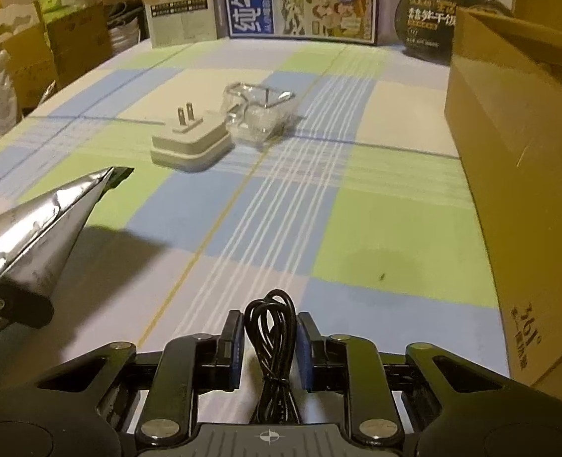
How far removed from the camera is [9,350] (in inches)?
7.13

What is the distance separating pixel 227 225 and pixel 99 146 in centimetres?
21.1

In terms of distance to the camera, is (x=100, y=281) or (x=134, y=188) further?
(x=134, y=188)

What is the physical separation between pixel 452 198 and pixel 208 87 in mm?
341

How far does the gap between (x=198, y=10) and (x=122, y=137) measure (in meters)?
0.382

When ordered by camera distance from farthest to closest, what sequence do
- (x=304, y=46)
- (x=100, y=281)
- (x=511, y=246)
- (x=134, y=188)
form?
(x=304, y=46), (x=134, y=188), (x=100, y=281), (x=511, y=246)

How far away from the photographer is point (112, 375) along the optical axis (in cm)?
7.1

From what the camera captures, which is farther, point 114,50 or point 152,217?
point 114,50

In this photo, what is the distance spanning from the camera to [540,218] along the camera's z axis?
0.495ft

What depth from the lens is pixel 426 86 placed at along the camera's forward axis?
44.9cm

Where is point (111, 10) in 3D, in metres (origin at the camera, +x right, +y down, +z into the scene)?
(-0.735, -0.964, 1.308)

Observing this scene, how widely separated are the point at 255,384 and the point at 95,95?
49.8cm

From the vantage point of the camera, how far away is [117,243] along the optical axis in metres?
0.253

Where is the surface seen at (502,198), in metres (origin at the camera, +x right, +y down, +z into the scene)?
(0.141, -0.019, 0.207)

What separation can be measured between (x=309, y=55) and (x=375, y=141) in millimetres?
286

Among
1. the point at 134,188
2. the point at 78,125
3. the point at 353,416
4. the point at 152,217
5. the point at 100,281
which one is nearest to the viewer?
the point at 353,416

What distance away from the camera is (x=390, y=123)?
14.55 inches

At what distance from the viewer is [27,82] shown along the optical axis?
1006 mm

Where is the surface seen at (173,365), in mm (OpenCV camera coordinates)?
(-24, 31, 78)

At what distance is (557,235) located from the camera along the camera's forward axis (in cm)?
13.3

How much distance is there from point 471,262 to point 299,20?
21.30 inches

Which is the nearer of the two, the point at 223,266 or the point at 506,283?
the point at 506,283

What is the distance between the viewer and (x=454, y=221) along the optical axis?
258mm
